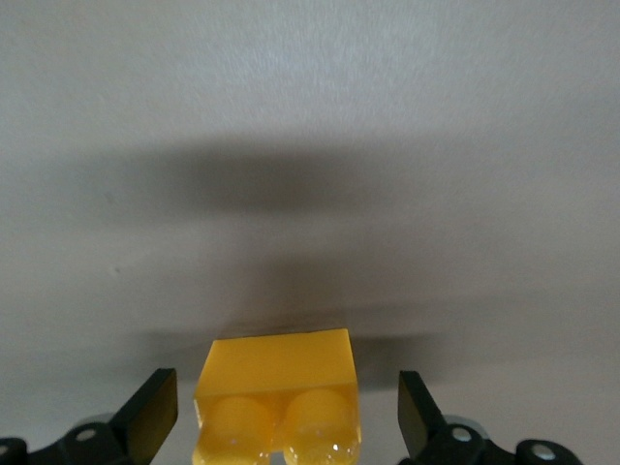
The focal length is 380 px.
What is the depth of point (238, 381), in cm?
14.7
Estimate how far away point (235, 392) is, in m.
0.141
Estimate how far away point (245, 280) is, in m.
0.163
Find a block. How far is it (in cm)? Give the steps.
Location: (276, 392)
Opposite edges: (195, 396), (357, 396)
Size in pixels = 357 - 195 = 162 px
Real size ≈ 6.1 cm
Distance = focal length · real size / size in pixels = 380 · 6.1 / 162 = 14.3 cm
